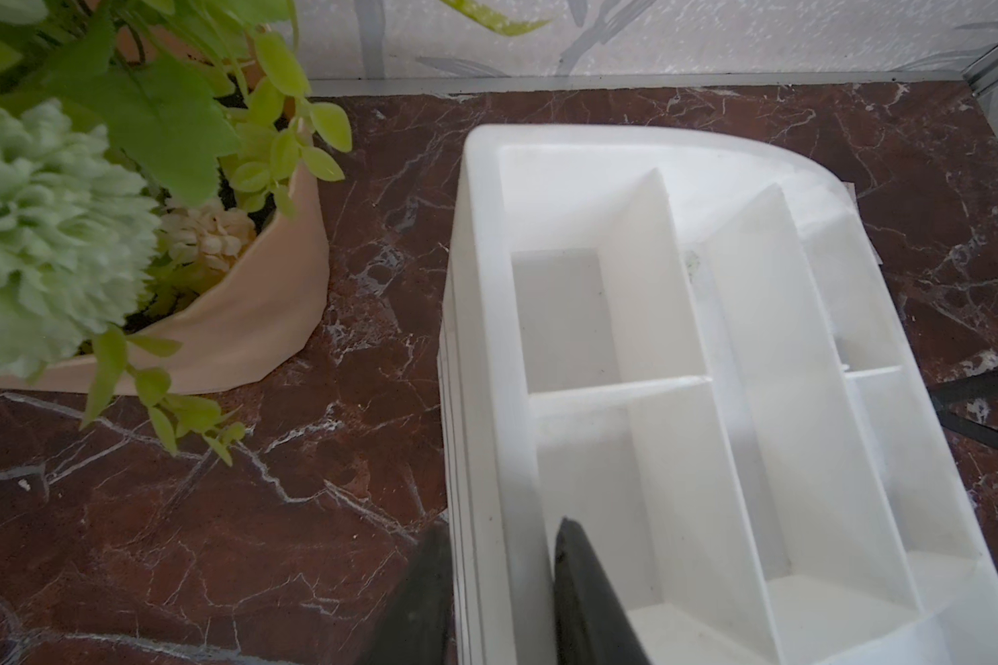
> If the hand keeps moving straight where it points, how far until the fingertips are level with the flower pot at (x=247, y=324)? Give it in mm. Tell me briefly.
About 128 millimetres.
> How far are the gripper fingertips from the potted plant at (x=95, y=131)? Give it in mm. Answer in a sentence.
It measures 130 millimetres.
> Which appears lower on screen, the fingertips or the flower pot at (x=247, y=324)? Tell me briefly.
The fingertips are lower in the frame.
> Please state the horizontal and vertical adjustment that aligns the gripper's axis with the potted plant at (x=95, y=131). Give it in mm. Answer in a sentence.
Move the gripper 97 millimetres to the left and 71 millimetres up.
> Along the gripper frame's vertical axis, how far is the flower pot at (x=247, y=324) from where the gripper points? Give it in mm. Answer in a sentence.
The up/down offset of the flower pot at (x=247, y=324) from the tool axis, in gripper coordinates, is 26 millimetres down.
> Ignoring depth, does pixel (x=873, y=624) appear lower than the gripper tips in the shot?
Yes.
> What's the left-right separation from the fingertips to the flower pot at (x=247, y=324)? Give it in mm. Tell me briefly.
Approximately 125 millimetres to the left.
